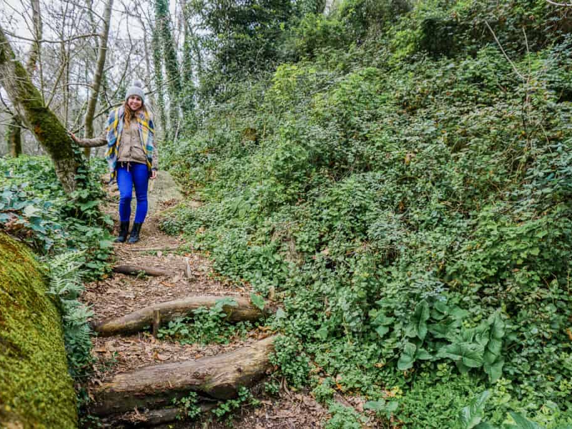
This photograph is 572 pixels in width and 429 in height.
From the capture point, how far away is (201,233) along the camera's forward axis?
5.73 m

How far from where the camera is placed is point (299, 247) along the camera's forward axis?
4368 millimetres

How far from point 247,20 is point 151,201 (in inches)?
322

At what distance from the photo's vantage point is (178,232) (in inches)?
242

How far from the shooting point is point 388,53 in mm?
8676

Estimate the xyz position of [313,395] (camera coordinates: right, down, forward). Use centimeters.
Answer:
(25, 169, 299)

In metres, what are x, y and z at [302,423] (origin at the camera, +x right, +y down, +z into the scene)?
(0.14, 1.81, 2.78)

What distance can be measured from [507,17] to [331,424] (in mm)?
8746

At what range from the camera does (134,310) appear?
3317 millimetres

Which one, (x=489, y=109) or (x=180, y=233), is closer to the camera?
(x=489, y=109)

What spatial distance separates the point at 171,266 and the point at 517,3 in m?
9.04

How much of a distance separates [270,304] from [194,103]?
36.1 feet

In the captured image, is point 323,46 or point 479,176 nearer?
point 479,176

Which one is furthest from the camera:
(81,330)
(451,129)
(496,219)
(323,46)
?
(323,46)

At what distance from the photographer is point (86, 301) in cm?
324

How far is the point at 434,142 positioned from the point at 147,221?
5.42 meters

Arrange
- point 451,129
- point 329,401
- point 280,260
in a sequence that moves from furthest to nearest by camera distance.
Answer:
point 451,129, point 280,260, point 329,401

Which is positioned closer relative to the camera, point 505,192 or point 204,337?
point 204,337

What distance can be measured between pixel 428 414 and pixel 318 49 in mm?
10551

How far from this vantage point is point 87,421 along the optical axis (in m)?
2.17

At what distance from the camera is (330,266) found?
416cm

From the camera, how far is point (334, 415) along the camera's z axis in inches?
107

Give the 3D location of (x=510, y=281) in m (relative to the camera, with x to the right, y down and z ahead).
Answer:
(2.20, 0.66, 3.20)
